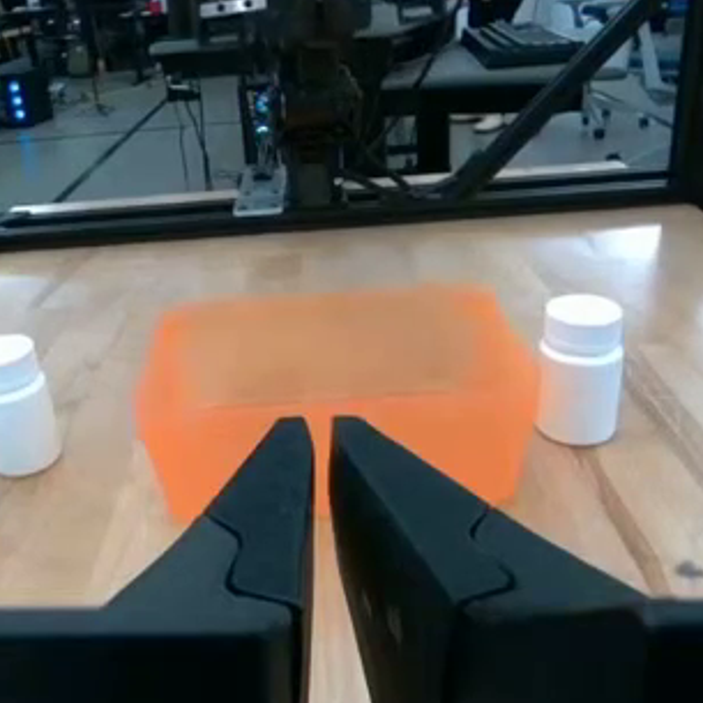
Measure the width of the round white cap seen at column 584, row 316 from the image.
Somewhere near 3.6 cm.
